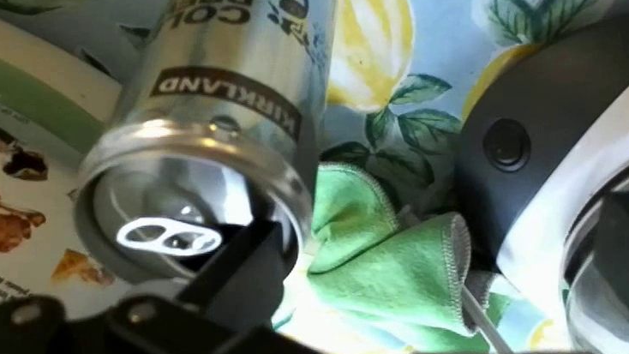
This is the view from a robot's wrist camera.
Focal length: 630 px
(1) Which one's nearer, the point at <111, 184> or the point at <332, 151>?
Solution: Pretty sure it's the point at <111, 184>.
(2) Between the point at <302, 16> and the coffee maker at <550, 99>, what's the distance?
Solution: Straight line: 12.7 cm.
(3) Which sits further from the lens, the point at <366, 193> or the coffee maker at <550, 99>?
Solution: Looks like the point at <366, 193>.
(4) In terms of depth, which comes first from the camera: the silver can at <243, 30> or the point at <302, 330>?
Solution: The point at <302, 330> is closest.
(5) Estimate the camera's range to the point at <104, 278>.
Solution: Roughly 21.7 cm from the viewpoint.
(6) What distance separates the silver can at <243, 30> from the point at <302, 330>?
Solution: 9.2 cm or so.
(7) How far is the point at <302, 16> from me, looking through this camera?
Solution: About 18.0 cm from the camera.
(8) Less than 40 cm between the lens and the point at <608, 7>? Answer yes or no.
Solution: yes
